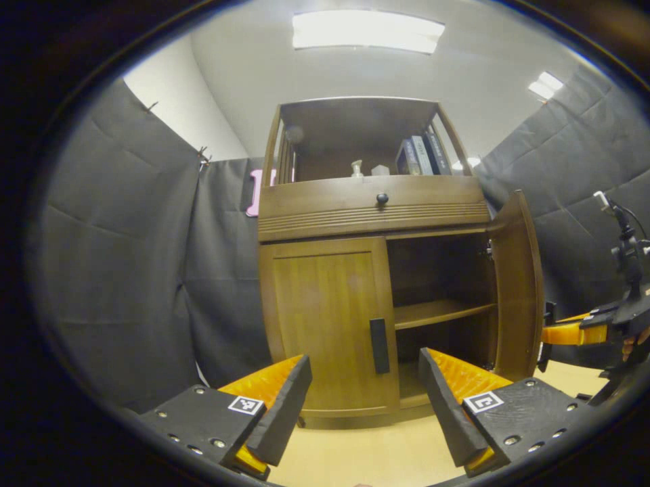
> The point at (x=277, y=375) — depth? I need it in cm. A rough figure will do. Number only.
10
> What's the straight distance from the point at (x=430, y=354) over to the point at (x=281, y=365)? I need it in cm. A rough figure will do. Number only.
9
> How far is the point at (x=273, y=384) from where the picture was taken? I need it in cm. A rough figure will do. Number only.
9
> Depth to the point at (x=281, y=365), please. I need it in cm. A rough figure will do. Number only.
11
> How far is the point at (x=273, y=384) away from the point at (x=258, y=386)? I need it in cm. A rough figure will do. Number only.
1
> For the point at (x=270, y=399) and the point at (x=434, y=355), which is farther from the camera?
point at (x=434, y=355)
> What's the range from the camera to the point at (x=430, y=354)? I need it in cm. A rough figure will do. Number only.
11
